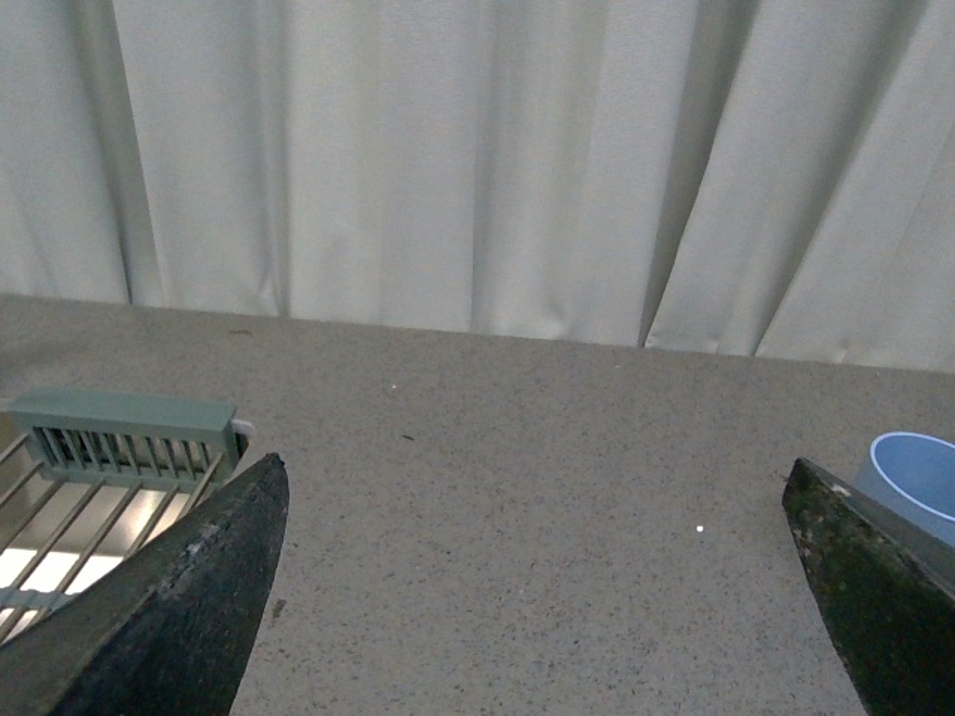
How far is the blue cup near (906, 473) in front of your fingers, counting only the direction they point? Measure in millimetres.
around 236 mm
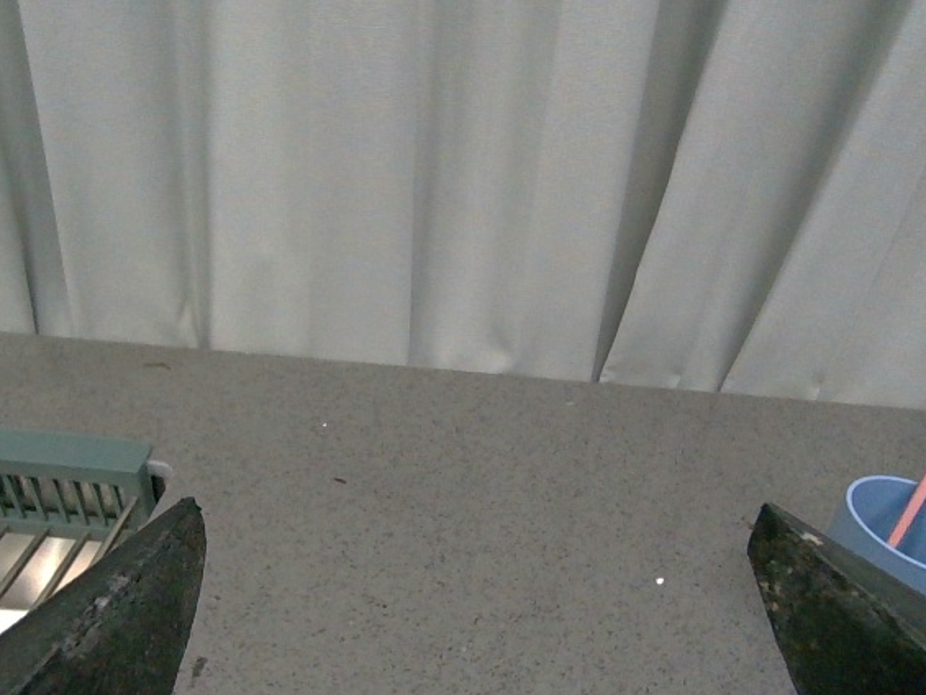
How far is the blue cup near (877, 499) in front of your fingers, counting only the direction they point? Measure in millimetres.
around 238 mm
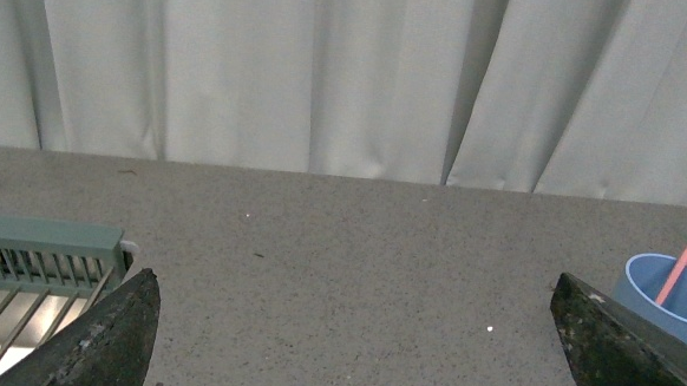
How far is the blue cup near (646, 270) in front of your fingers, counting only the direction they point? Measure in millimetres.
around 237 mm
